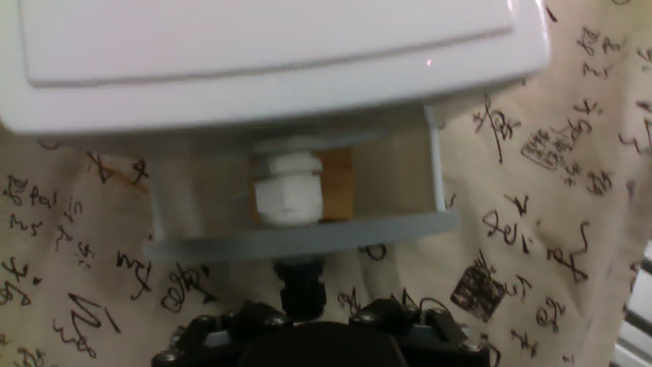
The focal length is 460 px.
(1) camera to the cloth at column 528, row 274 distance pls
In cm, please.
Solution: 32.6cm
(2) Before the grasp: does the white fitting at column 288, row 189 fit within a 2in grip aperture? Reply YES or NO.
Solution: YES
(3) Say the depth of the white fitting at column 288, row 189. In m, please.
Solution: 0.169m
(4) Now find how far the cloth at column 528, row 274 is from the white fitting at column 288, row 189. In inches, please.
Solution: 9.1in
